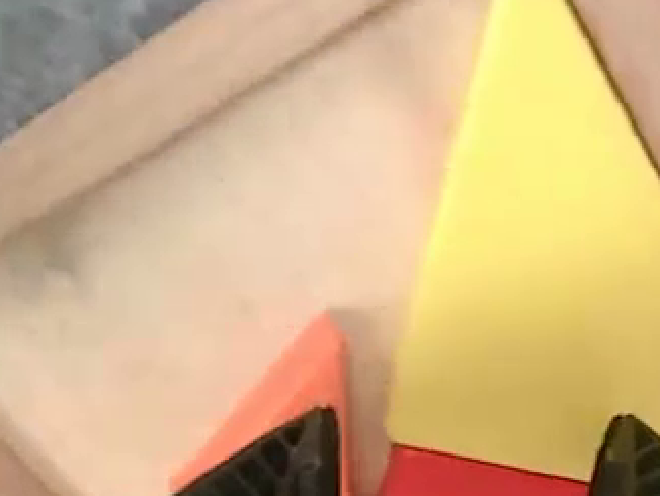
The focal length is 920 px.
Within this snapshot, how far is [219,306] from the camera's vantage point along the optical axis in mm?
135

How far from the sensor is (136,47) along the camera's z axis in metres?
0.123

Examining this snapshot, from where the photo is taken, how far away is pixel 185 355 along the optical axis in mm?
138

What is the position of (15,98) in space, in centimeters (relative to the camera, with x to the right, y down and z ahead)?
(-4.2, -2.0, 12.6)

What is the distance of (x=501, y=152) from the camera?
12.1 cm

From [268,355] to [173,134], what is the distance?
0.036 m

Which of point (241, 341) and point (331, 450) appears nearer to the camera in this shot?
point (331, 450)

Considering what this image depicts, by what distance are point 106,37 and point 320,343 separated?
5.0cm

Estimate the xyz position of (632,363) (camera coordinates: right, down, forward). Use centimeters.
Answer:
(4.4, 1.7, 13.1)

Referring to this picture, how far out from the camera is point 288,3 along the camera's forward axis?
0.112 meters

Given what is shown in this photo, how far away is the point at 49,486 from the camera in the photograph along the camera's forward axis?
5.78 inches

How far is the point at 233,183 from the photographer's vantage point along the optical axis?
12.7 centimetres

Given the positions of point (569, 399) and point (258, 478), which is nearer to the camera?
point (258, 478)

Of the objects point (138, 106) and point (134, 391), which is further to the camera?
point (134, 391)

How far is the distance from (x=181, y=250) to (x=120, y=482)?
41 millimetres

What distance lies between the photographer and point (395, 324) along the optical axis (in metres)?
0.135

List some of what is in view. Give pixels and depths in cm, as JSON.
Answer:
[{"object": "large yellow triangle", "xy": [573, 276], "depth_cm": 12.6}]
